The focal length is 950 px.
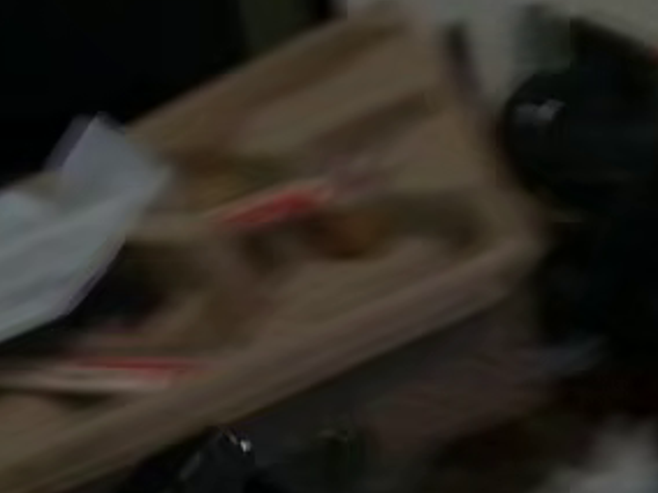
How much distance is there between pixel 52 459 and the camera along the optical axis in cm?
23.5

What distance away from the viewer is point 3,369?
28.7 centimetres

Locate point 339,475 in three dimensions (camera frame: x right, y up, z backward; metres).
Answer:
(0.003, -0.066, -0.271)

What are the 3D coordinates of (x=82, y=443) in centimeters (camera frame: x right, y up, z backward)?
(-5.9, -4.8, -23.3)

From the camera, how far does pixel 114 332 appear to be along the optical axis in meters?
0.296

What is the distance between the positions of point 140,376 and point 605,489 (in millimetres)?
126

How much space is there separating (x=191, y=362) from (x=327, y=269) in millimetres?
45

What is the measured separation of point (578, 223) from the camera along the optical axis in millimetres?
348

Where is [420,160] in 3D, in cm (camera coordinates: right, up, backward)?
(2.6, 2.4, -26.8)

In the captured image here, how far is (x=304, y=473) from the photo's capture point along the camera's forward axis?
0.273 meters

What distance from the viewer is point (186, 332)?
284mm

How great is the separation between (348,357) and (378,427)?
28 millimetres

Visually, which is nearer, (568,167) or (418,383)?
(418,383)

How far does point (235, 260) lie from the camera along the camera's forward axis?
30.2cm

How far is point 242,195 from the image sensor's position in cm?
33.8

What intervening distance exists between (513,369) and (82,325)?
0.458 ft

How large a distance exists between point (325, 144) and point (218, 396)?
124mm

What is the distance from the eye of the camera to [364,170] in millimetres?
287

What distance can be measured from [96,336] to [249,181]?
81mm

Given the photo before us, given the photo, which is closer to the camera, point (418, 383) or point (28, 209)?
point (418, 383)
